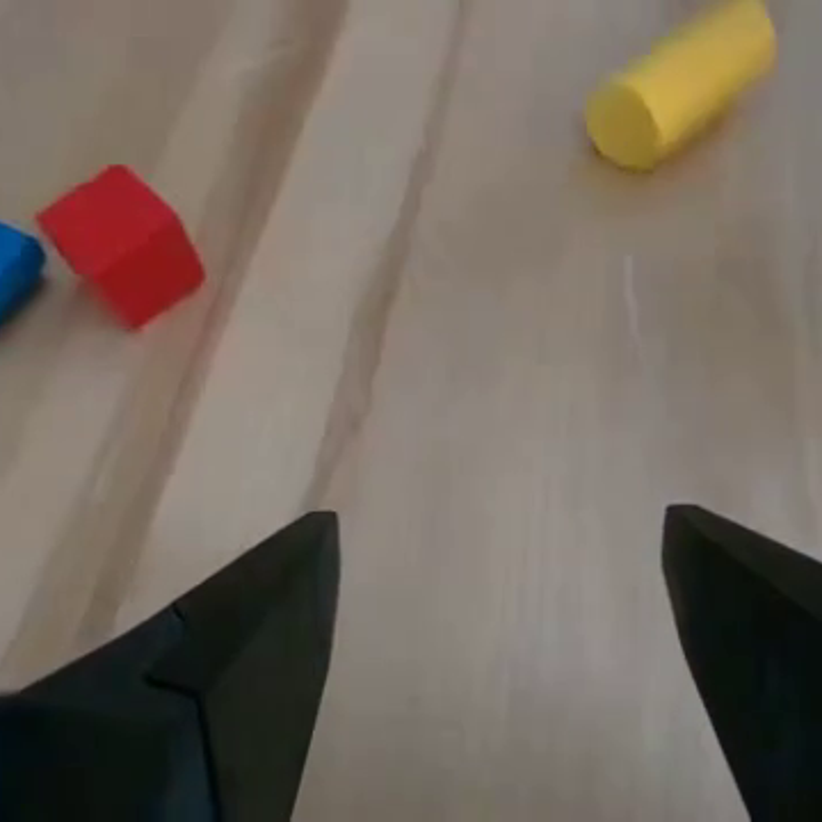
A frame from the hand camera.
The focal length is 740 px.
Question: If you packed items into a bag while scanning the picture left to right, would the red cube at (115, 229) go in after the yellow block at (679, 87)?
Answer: No

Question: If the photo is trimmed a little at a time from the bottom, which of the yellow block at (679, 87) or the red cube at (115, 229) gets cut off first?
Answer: The red cube

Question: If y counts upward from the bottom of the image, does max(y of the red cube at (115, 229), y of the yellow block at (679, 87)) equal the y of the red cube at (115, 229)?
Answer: No

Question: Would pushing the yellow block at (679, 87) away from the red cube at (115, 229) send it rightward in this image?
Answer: Yes

